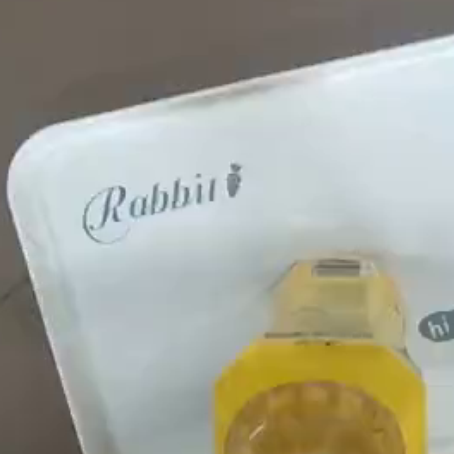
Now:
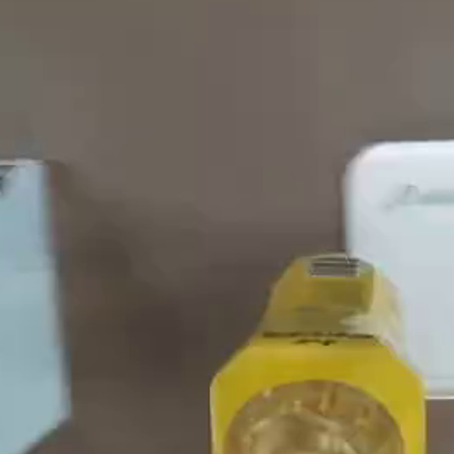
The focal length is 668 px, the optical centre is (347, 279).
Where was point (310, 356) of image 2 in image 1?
moved
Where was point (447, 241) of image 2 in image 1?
[197, 266]
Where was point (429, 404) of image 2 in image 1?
out of view
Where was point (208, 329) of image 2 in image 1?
out of view
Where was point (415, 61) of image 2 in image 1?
out of view
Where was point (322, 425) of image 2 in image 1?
moved
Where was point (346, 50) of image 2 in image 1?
out of view
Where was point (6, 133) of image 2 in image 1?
out of view
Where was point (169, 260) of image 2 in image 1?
out of view
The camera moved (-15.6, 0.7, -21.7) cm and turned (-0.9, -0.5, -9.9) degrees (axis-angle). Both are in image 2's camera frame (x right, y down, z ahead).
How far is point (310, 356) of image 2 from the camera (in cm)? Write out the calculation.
Same point in image 1: it moved, so can't triangulate
Estimated depth ≈ 18.2 cm
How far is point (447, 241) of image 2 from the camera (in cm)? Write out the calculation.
Same point in image 1: (197, 266)
Lens distortion: small
Corrected for the turn = (197, 266) rotated by (0.9, 0.5, 9.9) degrees = (208, 231)
Disparity in x = 208 − 447 = -239 px
Pixels from centre = 208 − 347 = -139 px
Depth = (focal length × move right − pixels from centre × move ahead) / disparity = (668 × (-15.6) − (-139) × (-21.7)) / (-239) = (-10420.8 − 3016.3) / (-239) = -13437.1 / (-239) = 56.2 cm
